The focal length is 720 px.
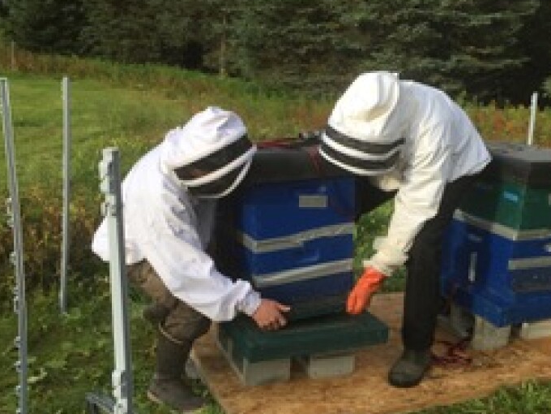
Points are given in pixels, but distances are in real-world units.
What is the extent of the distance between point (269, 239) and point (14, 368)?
5.26 ft

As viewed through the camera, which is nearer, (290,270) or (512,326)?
(290,270)

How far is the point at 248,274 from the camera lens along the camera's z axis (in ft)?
11.4

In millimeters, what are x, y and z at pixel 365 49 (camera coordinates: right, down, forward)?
(2101, -3641, 16832)

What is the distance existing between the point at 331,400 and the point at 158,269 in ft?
3.47

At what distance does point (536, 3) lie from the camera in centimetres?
1614

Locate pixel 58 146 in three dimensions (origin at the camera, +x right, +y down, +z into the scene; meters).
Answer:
(-2.91, -0.81, 9.85)

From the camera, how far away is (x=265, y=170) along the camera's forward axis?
128 inches

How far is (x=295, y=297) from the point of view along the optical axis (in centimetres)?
348

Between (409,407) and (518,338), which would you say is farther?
(518,338)

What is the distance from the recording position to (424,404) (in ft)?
11.3

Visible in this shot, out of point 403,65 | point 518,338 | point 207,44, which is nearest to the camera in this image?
point 518,338

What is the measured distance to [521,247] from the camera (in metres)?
3.64

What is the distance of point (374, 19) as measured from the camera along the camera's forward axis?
626 inches

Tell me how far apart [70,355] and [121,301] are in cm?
213

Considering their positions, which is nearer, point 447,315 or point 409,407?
point 409,407

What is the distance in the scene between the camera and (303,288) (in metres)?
3.49

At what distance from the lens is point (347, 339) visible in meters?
3.48

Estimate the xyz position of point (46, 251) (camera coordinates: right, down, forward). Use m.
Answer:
(-1.53, 0.30, 4.87)

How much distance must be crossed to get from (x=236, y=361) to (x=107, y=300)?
4.57 ft

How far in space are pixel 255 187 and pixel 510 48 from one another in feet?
56.2

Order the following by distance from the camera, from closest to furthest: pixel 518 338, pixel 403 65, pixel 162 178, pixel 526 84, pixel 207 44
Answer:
pixel 162 178, pixel 518 338, pixel 403 65, pixel 526 84, pixel 207 44

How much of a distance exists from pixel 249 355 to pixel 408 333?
2.83 feet
